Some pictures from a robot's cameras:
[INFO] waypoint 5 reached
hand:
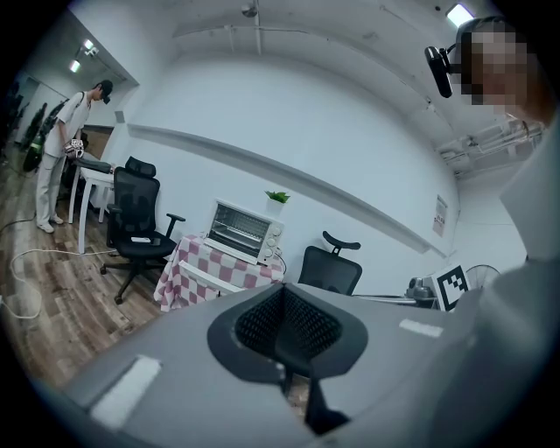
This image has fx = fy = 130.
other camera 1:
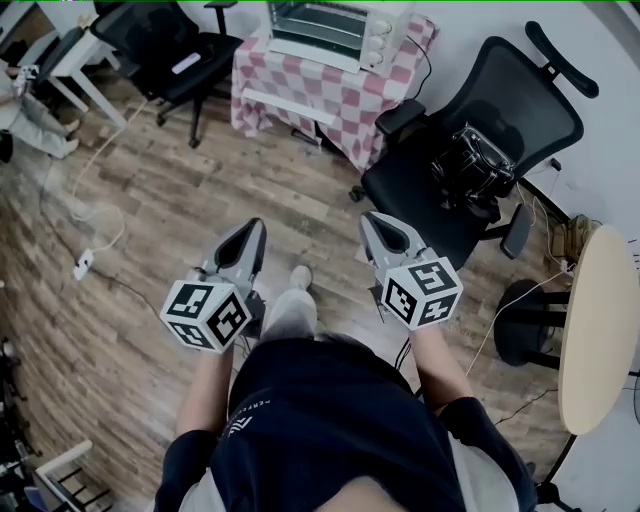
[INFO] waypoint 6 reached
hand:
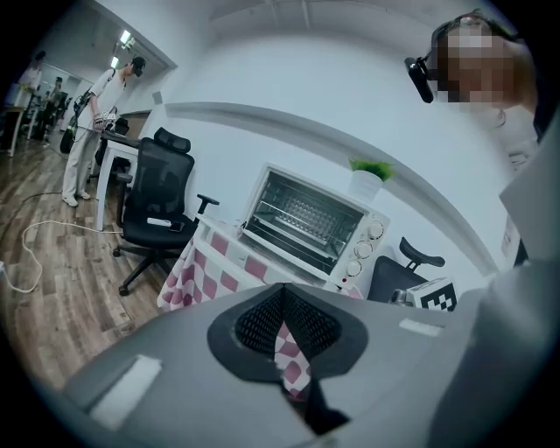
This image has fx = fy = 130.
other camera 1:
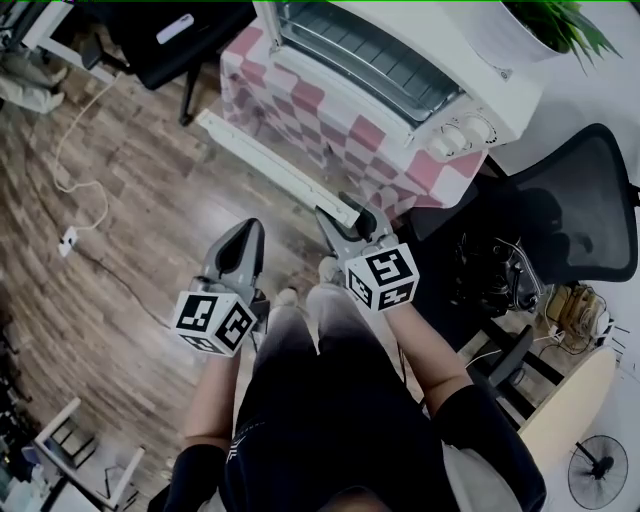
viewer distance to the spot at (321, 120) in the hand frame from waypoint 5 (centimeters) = 111
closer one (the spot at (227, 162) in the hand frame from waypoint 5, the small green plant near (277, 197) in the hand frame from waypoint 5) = small green plant near (277, 197) in the hand frame from waypoint 5
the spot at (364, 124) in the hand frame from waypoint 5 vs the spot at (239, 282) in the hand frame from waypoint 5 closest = spot at (239, 282) in the hand frame from waypoint 5
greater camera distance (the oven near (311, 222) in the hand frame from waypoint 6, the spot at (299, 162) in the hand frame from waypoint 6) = spot at (299, 162) in the hand frame from waypoint 6
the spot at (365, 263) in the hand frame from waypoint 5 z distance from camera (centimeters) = 133
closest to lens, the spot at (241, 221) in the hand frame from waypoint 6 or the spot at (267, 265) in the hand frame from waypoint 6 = spot at (267, 265) in the hand frame from waypoint 6
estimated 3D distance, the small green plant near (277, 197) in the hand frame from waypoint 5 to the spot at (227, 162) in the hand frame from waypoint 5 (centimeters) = 90
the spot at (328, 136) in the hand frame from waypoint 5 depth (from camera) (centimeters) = 112
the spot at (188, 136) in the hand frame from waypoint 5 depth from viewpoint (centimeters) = 116
